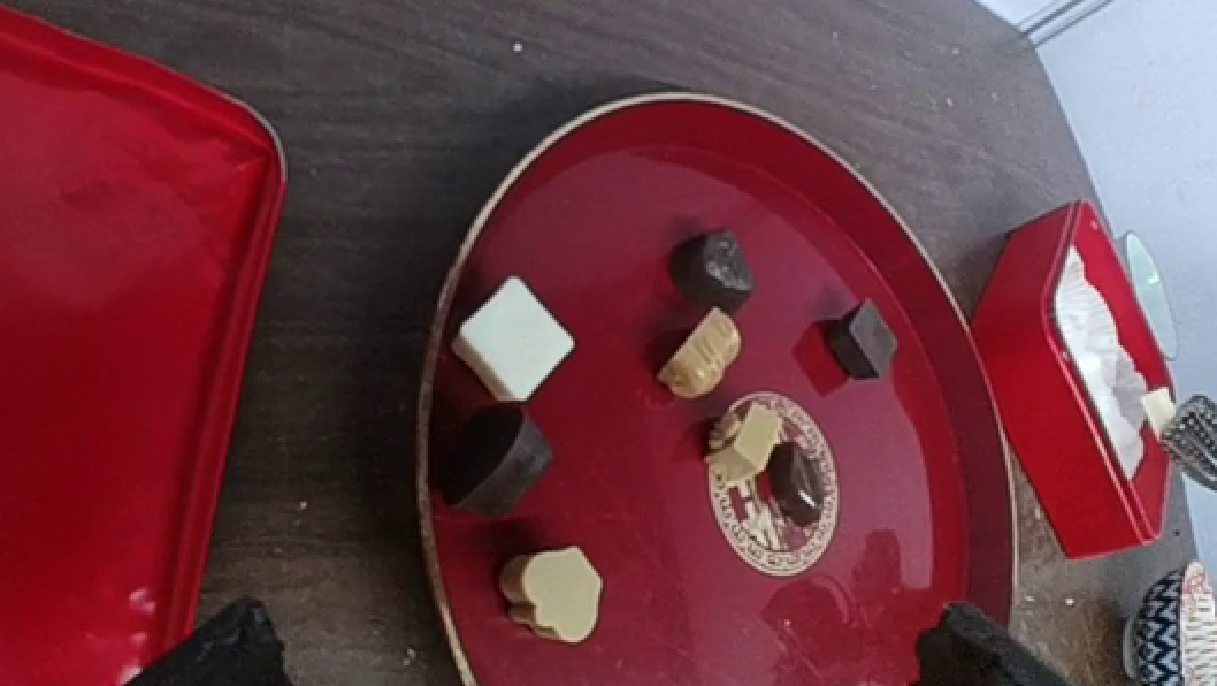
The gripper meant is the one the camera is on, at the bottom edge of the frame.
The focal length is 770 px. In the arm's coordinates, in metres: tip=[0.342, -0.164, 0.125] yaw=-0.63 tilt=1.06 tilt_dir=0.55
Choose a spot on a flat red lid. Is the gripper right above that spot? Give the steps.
Flat red lid: pixel (24, 371)
Going straight down, the gripper lands at: (355, 641)
Offset right in the image ≈ -0.096 m
Offset up in the image ≈ 0.050 m
Image right, in the arm's axes = (cos(yaw), sin(yaw)) = (cos(-0.63), sin(-0.63)) = (0.808, -0.589)
Image up, in the arm's axes = (-sin(yaw), cos(yaw)) = (0.589, 0.808)
Move = offset right × image right + offset up × image up = -0.096 × (0.808, -0.589) + 0.050 × (0.589, 0.808) = (-0.048, 0.097) m
Target = tip + move = (0.342, -0.164) + (-0.048, 0.097) = (0.294, -0.067) m
Length of the move = √((-0.048)² + 0.097²) = 0.108 m
Lined up (within 0.02 m)? 0.108 ≥ 0.02, so no
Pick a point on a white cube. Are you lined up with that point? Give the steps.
White cube: pixel (514, 339)
Going straight down, the gripper lands at: (355, 641)
Offset right in the image ≈ 0.031 m
Offset up in the image ≈ 0.086 m
Image right, in the arm's axes = (cos(yaw), sin(yaw)) = (cos(-0.63), sin(-0.63)) = (0.808, -0.589)
Image up, in the arm's axes = (-sin(yaw), cos(yaw)) = (0.589, 0.808)
Move = offset right × image right + offset up × image up = 0.031 × (0.808, -0.589) + 0.086 × (0.589, 0.808) = (0.076, 0.051) m
Target = tip + move = (0.342, -0.164) + (0.076, 0.051) = (0.418, -0.113) m
Length of the move = √(0.076² + 0.051²) = 0.092 m
Lined up (within 0.02 m)? 0.092 ≥ 0.02, so no
